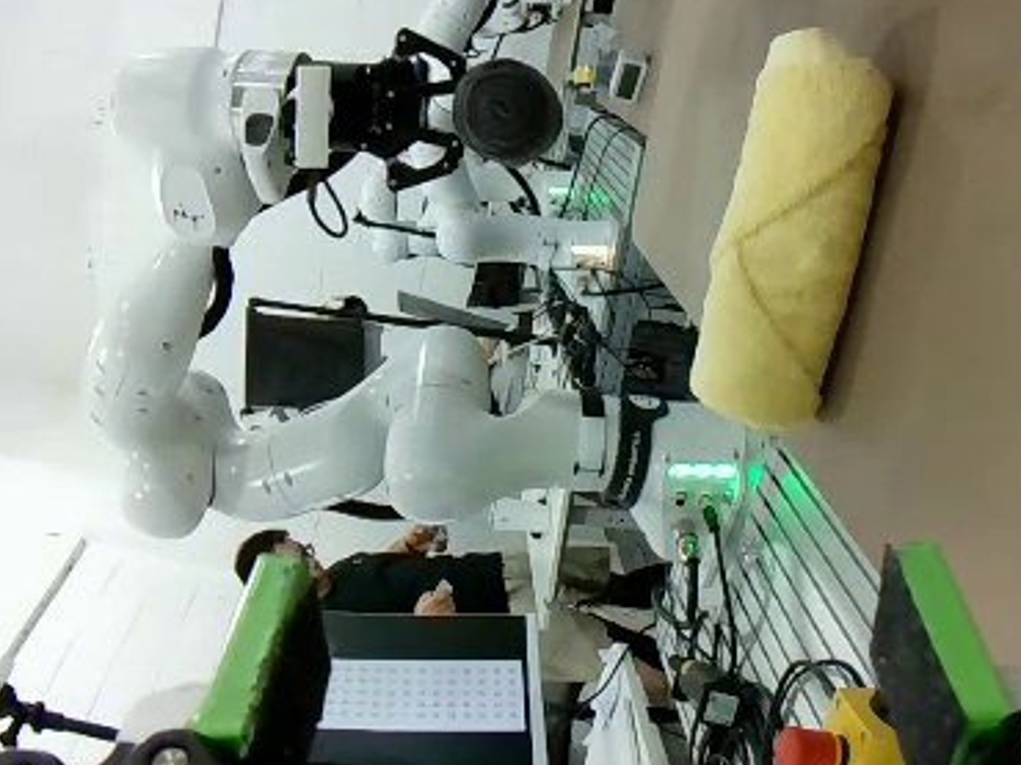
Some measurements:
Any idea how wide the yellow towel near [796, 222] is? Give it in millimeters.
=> The yellow towel near [796, 222]: about 83 millimeters.
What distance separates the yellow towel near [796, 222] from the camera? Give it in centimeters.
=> I'd say 54.5 centimeters.
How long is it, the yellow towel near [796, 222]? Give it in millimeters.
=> About 227 millimeters, I think.
